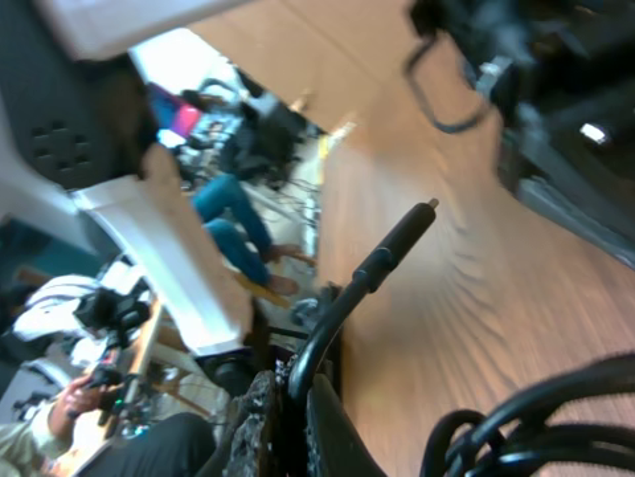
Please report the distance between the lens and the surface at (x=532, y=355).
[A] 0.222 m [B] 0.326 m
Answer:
B
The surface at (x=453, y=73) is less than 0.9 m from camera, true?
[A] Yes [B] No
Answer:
A
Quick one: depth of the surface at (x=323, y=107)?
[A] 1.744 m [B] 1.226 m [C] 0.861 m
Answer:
C
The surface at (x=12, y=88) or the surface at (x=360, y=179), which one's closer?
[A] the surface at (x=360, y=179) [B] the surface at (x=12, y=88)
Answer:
B
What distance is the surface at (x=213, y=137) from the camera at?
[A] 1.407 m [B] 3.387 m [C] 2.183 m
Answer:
B
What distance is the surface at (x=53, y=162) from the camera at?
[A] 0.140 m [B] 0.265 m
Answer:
B
